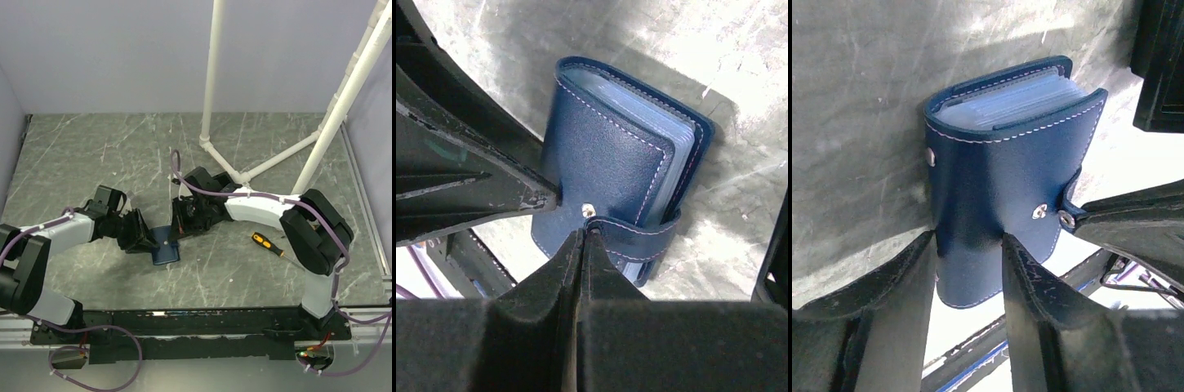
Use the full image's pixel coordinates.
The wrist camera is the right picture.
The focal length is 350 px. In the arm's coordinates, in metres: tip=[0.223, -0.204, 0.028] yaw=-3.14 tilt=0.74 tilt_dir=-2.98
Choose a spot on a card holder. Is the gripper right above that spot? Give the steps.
Card holder: pixel (997, 163)
Going straight down, the gripper lands at: (969, 239)
Offset right in the picture ≈ 0.004 m
Offset up in the picture ≈ 0.044 m
Picture right, in the arm's axes = (cos(yaw), sin(yaw)) = (cos(-3.14), sin(-3.14)) = (-1.000, -0.002)
Picture up, in the arm's axes = (-sin(yaw), cos(yaw)) = (0.002, -1.000)
Move = offset right × picture right + offset up × picture up = 0.004 × (-1.000, -0.002) + 0.044 × (0.002, -1.000) = (-0.004, -0.044) m
Goal = tip + move = (0.223, -0.204) + (-0.004, -0.044) = (0.219, -0.248) m
Distance to move = √((-0.004)² + (-0.044)²) = 0.044 m
Lined up (within 0.02 m)? 0.044 ≥ 0.02, so no
